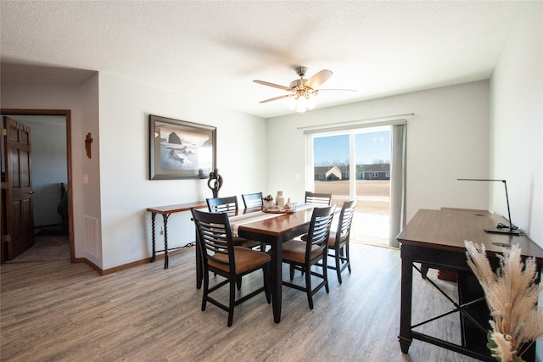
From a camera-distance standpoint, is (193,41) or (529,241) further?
(193,41)

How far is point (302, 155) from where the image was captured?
4969mm

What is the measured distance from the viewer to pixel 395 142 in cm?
387

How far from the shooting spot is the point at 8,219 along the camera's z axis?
134 inches

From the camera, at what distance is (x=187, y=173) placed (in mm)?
3898

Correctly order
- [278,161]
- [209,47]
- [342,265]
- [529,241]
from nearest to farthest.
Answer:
[529,241], [209,47], [342,265], [278,161]

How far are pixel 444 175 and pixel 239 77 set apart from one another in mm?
3188

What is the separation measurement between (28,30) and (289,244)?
9.68 ft

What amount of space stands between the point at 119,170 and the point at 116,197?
0.33m

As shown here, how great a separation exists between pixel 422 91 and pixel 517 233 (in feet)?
9.01

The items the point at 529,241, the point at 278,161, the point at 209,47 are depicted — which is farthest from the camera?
the point at 278,161

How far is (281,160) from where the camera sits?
17.3ft

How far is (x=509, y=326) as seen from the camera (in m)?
0.91

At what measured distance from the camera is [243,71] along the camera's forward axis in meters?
2.95

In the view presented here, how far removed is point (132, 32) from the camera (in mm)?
2119

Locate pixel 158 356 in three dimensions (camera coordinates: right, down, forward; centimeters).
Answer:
(-76, 117, 165)

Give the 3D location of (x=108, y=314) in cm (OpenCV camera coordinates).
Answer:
(-142, 117, 215)

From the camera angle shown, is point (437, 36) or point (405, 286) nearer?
point (405, 286)

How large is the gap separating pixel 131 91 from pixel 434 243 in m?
3.65

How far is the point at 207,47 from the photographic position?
7.80 ft

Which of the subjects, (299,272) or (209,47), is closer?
(209,47)

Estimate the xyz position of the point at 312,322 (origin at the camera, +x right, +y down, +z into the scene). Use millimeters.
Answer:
(336, 1158, 2016)

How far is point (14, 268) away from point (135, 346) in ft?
9.00
